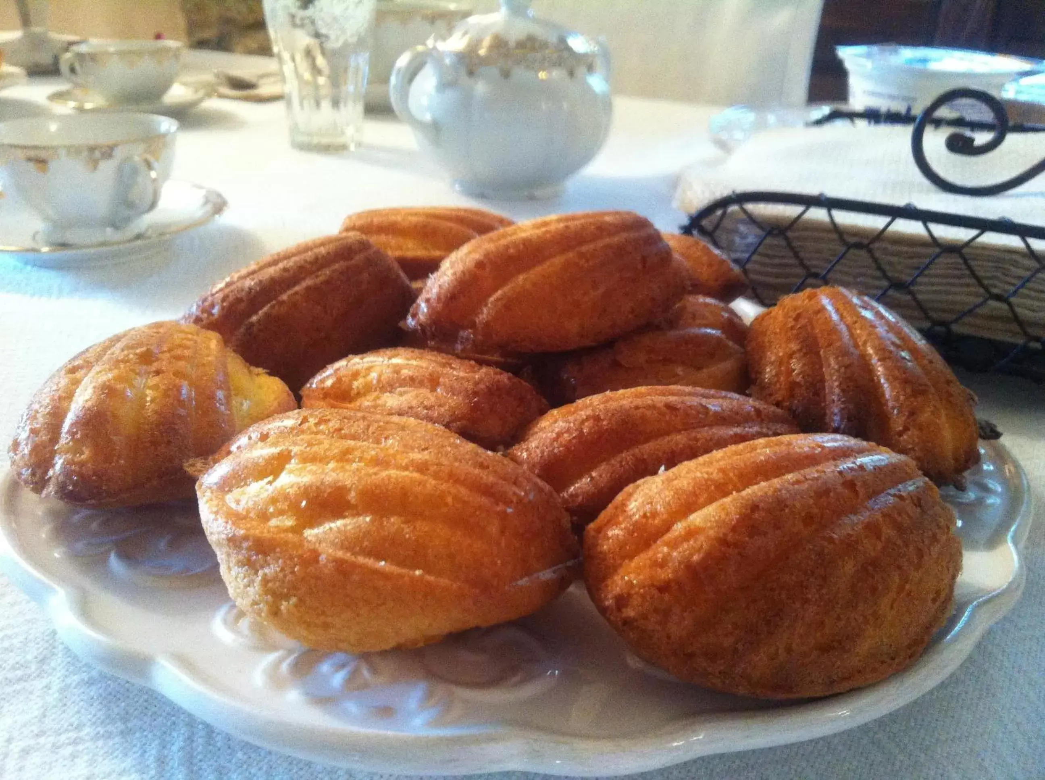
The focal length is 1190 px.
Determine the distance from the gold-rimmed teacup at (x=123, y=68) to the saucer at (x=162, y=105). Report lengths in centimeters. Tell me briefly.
Around 5.3 centimetres, point to point.

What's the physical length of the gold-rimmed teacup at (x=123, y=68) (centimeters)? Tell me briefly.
around 9.8 centimetres

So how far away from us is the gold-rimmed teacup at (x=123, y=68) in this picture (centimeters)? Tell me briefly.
99.6 centimetres or so.

